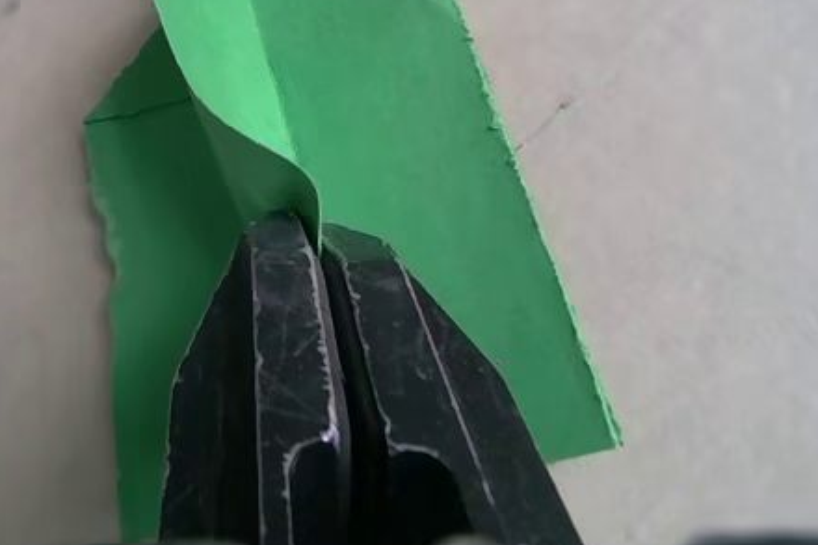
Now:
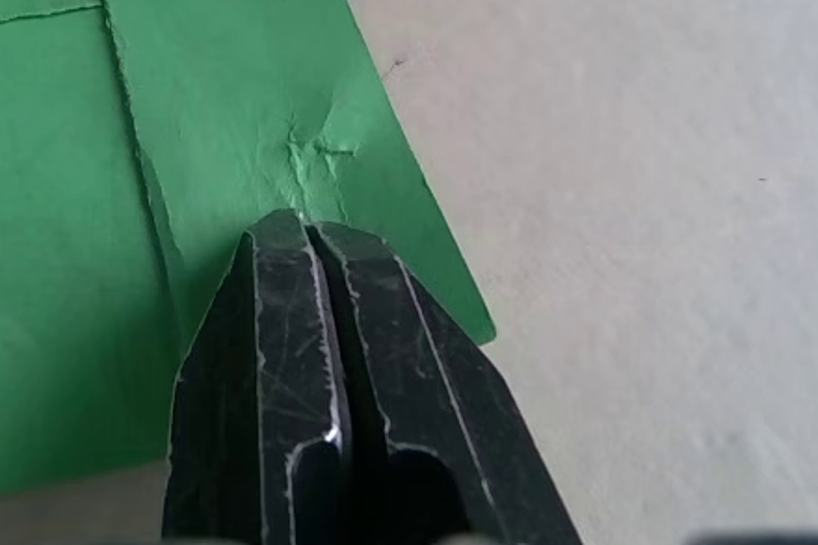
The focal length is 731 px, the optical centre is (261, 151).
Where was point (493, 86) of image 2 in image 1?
[673, 123]
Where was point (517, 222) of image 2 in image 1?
[703, 278]
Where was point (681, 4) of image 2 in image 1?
out of view
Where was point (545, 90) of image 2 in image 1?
[738, 122]
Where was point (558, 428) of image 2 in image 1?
[753, 513]
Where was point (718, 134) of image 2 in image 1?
out of view
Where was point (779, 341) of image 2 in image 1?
out of view
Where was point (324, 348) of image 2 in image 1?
on the gripper
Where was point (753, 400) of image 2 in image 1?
out of view
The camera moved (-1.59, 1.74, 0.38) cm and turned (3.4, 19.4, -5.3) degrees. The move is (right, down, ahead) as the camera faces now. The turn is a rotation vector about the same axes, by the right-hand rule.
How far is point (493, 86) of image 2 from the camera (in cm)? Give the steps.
Match in image 1: (673, 123)
Lens distortion: small
Without the rotation = (673, 123) rotated by (-3.4, -19.4, 5.3) degrees = (389, 191)
Shift in y = 191 - 86 = 105 px
Pixels from centre = 191 - 151 = 40 px
Depth = (focal length * move down - pixels from centre * move ahead) / shift = (731 * 1.74 - 40 * 0.38) / 105 = (1271.94 - 15.2) / 105 = 1256.74 / 105 = 12.0 cm
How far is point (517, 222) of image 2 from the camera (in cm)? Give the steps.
Match in image 1: (703, 278)
Lens distortion: small
Without the rotation = (703, 278) rotated by (-3.4, -19.4, 5.3) degrees = (403, 330)
Shift in x = 403 - 517 = -114 px
Pixels from centre = 403 - 261 = 142 px
Depth = (focal length * move right - pixels from centre * move ahead) / shift = (731 * (-1.59) - 142 * 0.38) / (-114) = (-1162.29 - 53.96) / (-114) = -1216.25 / (-114) = 10.7 cm
